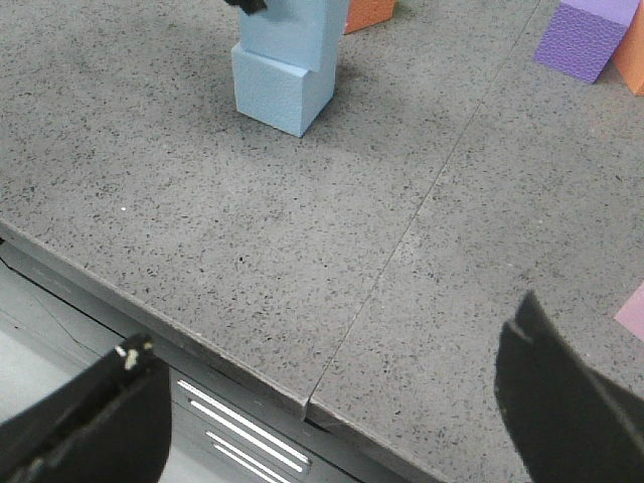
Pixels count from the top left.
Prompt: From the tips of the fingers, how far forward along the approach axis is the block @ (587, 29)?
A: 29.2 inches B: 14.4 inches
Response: B

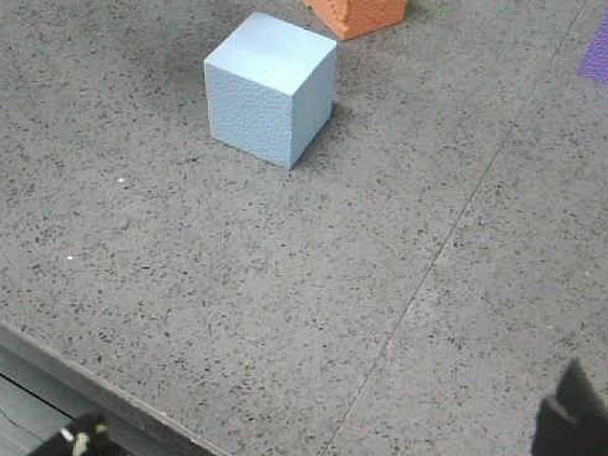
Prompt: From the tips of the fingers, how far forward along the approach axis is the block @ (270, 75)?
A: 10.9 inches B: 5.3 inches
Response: A

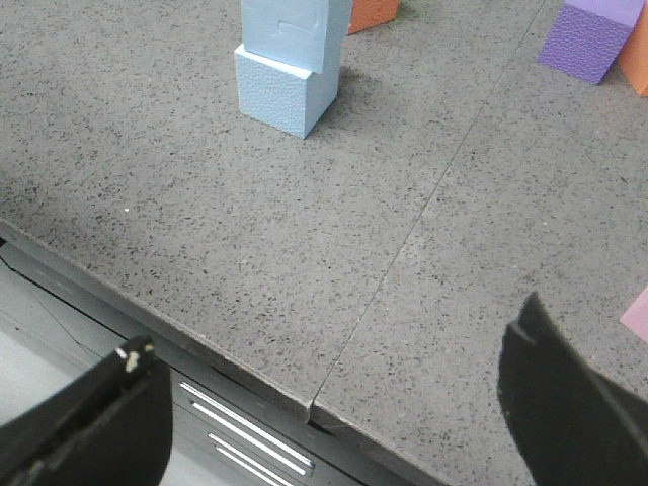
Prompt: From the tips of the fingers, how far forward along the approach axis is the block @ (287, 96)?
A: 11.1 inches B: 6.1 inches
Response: A

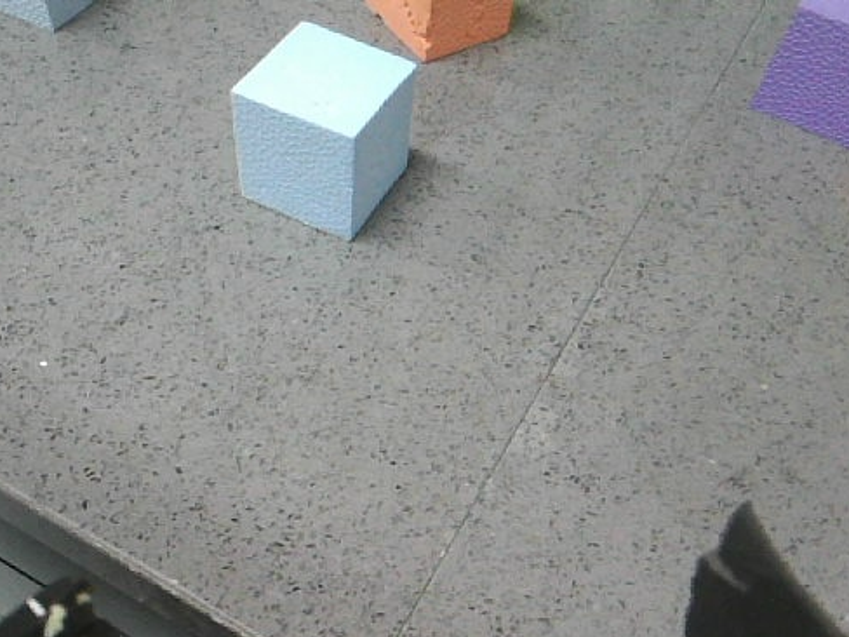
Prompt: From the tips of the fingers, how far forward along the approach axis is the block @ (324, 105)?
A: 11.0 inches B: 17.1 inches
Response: A

